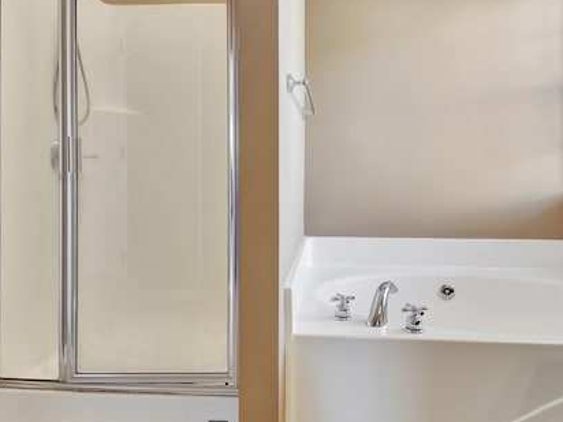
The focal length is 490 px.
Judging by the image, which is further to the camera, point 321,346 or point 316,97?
point 316,97

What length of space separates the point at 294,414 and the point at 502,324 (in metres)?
1.24

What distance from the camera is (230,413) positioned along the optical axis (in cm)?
187

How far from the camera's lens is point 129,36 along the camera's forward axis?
6.93 feet

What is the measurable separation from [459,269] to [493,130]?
75 cm

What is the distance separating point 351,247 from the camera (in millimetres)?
2623

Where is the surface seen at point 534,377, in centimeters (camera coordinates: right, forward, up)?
(78, 150, -51)

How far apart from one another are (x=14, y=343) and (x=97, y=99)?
104 cm

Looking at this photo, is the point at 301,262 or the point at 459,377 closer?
the point at 459,377

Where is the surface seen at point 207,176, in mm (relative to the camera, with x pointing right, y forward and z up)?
(-302, 2031, 140)

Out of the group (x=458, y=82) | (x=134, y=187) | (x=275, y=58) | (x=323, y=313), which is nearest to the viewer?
(x=275, y=58)

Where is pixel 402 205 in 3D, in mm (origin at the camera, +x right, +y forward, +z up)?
(645, 2606, 30)

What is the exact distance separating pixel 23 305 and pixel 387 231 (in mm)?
1724

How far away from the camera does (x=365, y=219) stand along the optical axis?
2636 millimetres

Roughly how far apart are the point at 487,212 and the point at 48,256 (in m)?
2.09

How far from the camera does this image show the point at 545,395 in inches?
59.0

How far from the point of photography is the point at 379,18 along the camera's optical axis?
8.40ft

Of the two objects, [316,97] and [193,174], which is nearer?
[193,174]

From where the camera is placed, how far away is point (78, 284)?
6.67ft

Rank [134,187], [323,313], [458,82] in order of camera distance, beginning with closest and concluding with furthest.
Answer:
[323,313] < [134,187] < [458,82]

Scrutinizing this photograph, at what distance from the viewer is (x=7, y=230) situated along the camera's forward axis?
6.67ft

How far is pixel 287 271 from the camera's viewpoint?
1.76 meters

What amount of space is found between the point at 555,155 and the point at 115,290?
224 cm
